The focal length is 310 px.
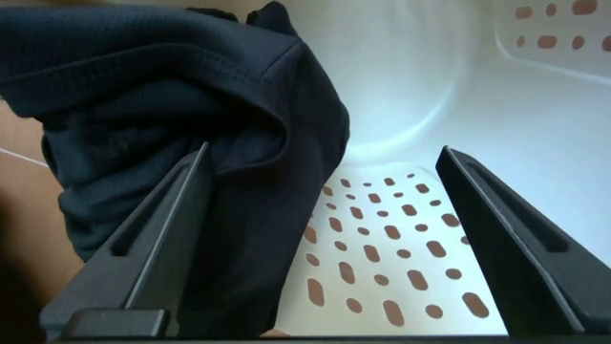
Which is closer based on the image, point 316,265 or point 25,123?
point 316,265

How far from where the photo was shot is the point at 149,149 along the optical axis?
141 millimetres

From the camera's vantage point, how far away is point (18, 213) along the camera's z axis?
0.486 meters

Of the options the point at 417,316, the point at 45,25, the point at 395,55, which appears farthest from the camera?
the point at 395,55

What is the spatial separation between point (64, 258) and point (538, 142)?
726 mm

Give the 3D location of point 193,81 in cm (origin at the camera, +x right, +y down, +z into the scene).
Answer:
(-5.2, -4.5, 15.0)

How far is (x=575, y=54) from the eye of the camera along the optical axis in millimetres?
312

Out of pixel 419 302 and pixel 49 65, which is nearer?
pixel 49 65

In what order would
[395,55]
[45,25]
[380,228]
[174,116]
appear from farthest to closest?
[395,55], [380,228], [174,116], [45,25]

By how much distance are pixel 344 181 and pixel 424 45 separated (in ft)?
0.715

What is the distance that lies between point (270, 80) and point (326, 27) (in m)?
0.286

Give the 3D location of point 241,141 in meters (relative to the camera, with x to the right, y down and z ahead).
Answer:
(-0.033, -0.017, 0.170)

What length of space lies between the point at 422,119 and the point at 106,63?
0.416 m

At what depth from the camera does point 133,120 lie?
4.84 inches

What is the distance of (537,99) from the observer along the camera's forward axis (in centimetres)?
33.5

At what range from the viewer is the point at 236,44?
149mm

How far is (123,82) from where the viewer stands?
0.369 feet

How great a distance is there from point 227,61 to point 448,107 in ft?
1.211

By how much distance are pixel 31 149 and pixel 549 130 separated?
2.209ft

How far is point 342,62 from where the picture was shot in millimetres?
424

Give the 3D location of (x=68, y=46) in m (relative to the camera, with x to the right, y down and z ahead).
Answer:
(-0.074, -0.041, 0.098)

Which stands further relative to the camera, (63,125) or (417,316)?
(417,316)

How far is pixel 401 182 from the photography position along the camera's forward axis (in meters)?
0.380
